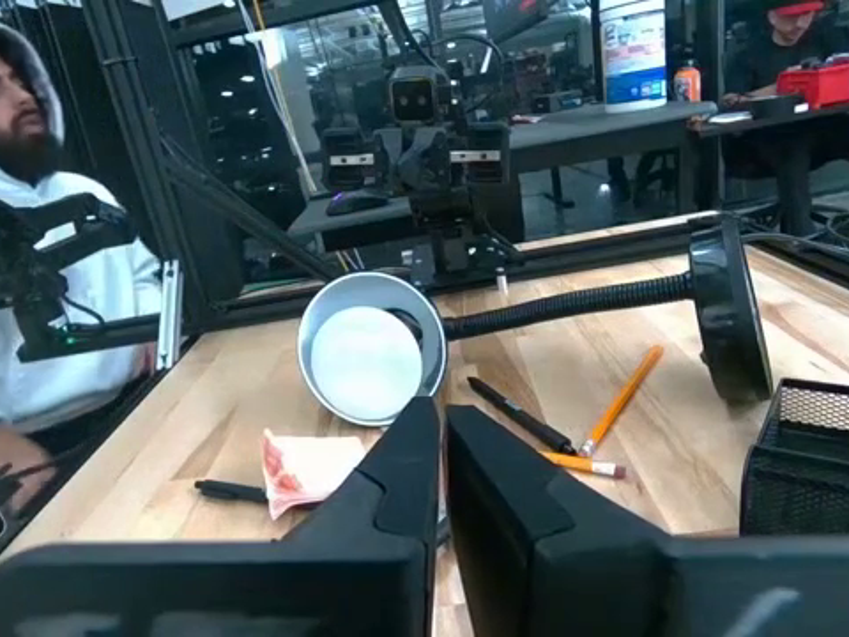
Which of right or left would make the claim 'the black pen at (543,432) isn't on the gripper's ___' the truth, judging by the camera view?
Answer: left
To bring the pencil at (618,406) within the gripper's grasp, should the gripper travel toward the camera image's left side?
Answer: no
